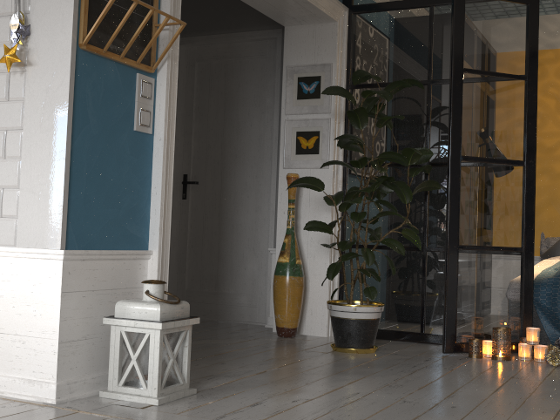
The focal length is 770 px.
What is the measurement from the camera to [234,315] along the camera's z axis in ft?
20.1

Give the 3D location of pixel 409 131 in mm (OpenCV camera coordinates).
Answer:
(903, -549, 5334)

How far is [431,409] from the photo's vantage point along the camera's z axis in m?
3.14

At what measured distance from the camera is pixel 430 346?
5084mm

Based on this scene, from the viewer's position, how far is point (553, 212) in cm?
740

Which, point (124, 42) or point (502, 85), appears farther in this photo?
point (502, 85)

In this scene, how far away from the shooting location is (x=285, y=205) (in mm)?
5566

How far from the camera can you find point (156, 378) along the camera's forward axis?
307 centimetres

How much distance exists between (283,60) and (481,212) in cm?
185

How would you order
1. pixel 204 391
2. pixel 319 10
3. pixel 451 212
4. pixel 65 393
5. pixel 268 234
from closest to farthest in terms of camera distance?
1. pixel 65 393
2. pixel 204 391
3. pixel 451 212
4. pixel 319 10
5. pixel 268 234

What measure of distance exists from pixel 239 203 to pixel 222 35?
1368mm

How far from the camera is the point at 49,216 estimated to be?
10.0ft

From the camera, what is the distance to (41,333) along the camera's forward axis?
3078 millimetres

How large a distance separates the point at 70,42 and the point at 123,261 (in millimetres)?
959

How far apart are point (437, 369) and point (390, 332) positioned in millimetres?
1157

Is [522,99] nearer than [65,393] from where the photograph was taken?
No

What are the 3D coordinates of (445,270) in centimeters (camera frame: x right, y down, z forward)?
(102, 37, 472)

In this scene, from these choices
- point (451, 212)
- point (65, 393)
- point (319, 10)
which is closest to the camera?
point (65, 393)

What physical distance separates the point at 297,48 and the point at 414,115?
3.26 feet

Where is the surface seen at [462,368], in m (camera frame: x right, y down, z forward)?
(1.00, 0.87, 4.23)

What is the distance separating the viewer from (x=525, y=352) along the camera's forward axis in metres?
4.55

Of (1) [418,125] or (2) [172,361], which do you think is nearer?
(2) [172,361]

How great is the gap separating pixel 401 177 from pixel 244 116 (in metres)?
1.51
